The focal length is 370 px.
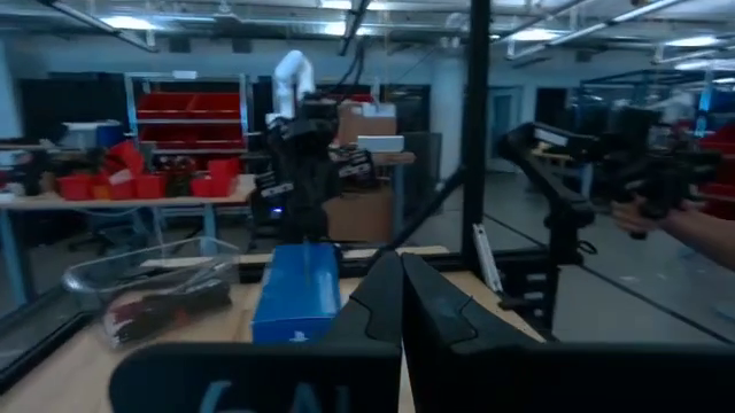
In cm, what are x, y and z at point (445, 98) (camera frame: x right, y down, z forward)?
(100.6, -150.8, 499.3)

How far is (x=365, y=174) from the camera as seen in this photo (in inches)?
23.18

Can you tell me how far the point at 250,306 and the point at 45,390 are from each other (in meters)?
0.291

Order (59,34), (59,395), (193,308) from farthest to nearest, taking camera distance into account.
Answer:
(59,34) → (193,308) → (59,395)

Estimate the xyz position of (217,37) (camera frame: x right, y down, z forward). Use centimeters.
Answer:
(-195.6, -222.0, 473.6)

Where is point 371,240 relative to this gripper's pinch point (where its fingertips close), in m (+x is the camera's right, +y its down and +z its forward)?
(0.000, 0.192, 2.502)

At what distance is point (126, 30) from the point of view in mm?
4555

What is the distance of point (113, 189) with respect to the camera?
81.24 inches

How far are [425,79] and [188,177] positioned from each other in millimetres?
3618

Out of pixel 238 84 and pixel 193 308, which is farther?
pixel 238 84

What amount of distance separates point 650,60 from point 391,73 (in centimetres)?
340.6

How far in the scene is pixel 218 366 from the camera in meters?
0.034

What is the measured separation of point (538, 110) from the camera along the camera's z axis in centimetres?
495.3

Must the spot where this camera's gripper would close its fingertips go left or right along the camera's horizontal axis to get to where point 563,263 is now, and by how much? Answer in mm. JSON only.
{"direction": "right", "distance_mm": 455}

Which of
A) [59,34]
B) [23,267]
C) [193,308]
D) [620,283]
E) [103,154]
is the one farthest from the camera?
[59,34]

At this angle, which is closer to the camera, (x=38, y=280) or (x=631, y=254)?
(x=38, y=280)

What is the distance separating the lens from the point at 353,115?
2.682 m

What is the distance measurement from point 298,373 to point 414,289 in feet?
0.166

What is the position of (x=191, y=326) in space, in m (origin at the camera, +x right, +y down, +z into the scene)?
(-0.295, 0.192, 0.610)

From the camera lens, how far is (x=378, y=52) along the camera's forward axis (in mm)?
4860

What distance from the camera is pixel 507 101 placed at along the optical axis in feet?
16.166

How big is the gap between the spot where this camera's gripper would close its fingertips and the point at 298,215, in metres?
0.455

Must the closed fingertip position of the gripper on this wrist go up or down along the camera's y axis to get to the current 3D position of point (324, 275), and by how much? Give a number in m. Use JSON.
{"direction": "down", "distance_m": 0.040}

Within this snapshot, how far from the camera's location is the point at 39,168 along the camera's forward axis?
230.7cm

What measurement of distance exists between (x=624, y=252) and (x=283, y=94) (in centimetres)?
341.7

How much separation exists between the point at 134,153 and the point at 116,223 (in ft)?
3.764

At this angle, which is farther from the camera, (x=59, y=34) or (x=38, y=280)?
(x=59, y=34)
